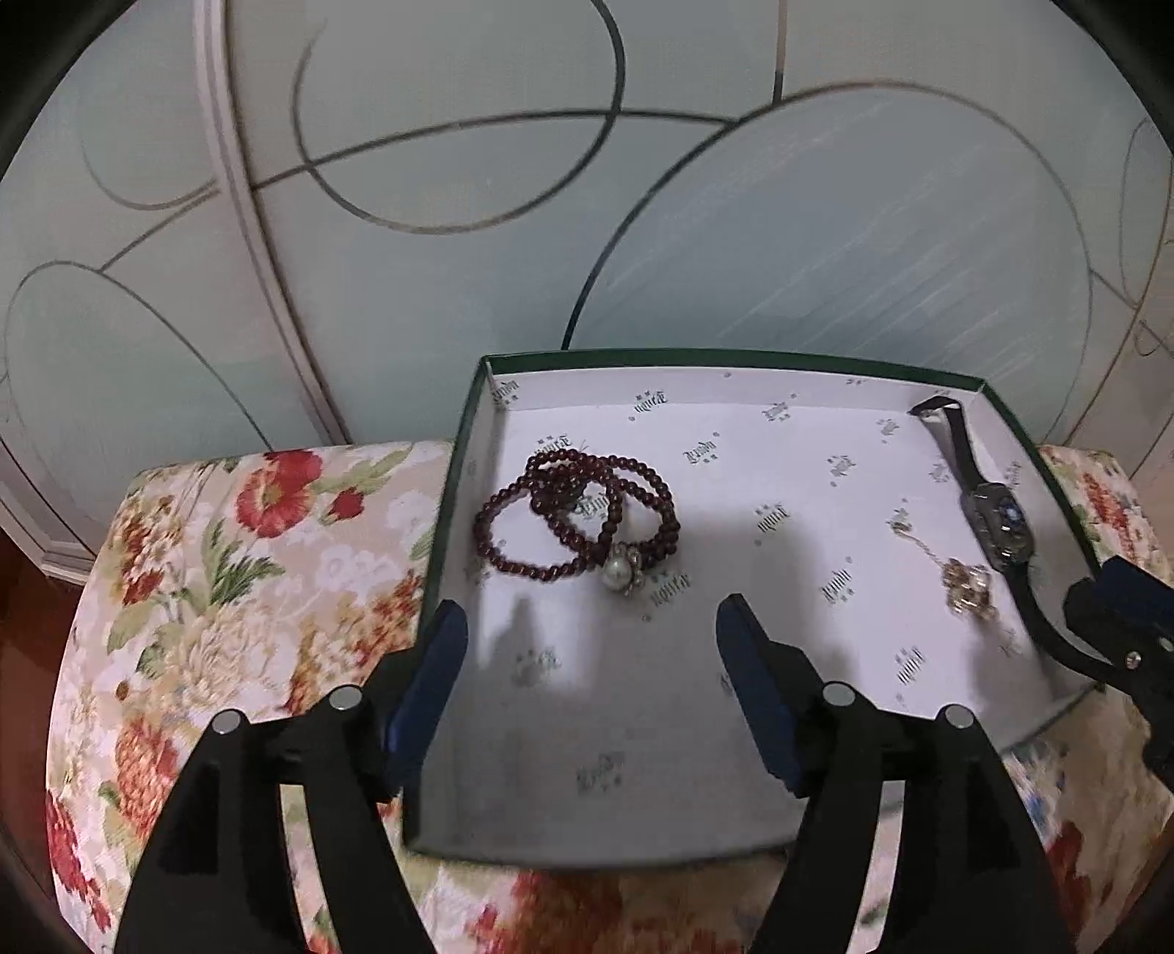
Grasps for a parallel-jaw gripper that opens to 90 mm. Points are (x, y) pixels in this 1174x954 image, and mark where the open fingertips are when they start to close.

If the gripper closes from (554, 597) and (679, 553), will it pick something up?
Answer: Yes

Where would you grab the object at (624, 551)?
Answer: [[575, 571], [673, 578]]

